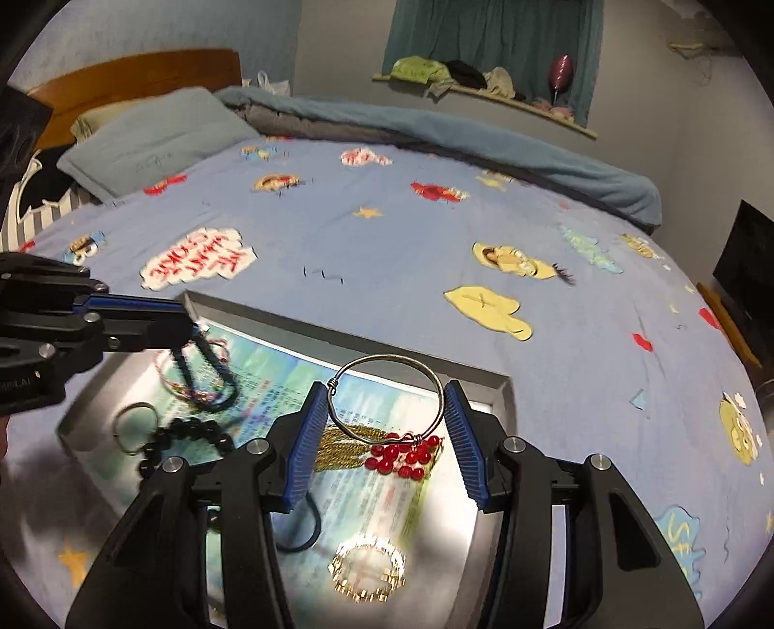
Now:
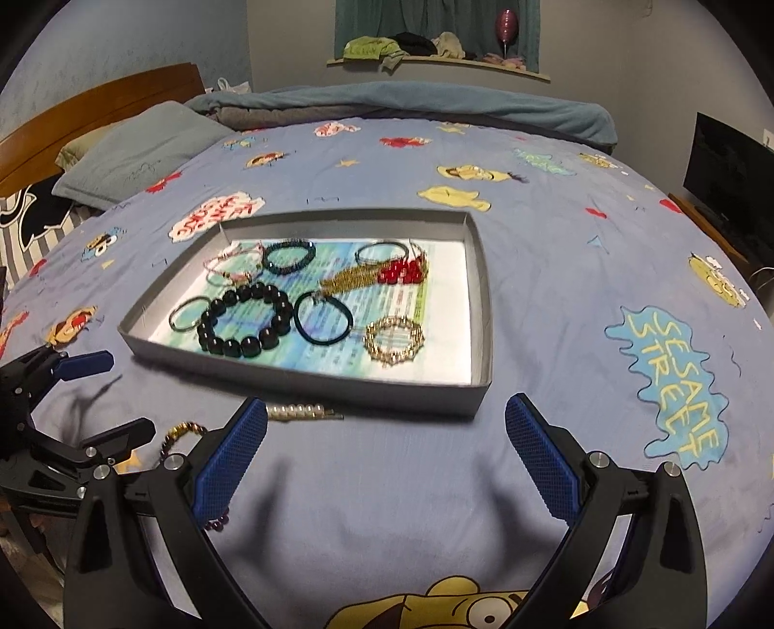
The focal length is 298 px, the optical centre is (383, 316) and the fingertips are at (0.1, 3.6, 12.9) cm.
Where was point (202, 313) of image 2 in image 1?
[146, 439]
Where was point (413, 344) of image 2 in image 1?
[390, 586]
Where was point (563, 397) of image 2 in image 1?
out of view
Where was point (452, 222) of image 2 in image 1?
[484, 384]
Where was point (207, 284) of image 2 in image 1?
[159, 382]
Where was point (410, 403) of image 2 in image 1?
out of view
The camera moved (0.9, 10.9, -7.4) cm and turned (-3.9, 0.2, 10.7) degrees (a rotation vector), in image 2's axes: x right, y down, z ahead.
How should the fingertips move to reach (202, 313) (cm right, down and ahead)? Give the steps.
Same point in image 1: (146, 439)
Lens distortion: too large to triangulate
Depth by eye ≈ 22.2 cm
Right of the camera ≈ -15.5 cm
Down from the camera ≈ -0.3 cm
Offset = (right, down, depth) - fingertips = (-15.5, -0.3, 22.2) - (0.1, 3.6, 12.9) = (-15.6, -3.9, 9.3) cm
Would the fingertips close on that exact spot? no
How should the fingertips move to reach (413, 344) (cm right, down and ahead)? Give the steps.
Same point in image 1: (390, 586)
Lens distortion: too large to triangulate
Depth by eye ≈ 19.6 cm
Right of the camera = (x - centre x) * depth / focal length = (413 - 383) * 19.6 / 298 = 2.0 cm
Down from the camera = (y - centre y) * depth / focal length = (344 - 316) * 19.6 / 298 = 1.8 cm
Offset = (right, down, depth) - fingertips = (2.0, 1.8, 19.6) - (0.1, 3.6, 12.9) = (1.9, -1.8, 6.7) cm
Would the fingertips close on that exact spot? no
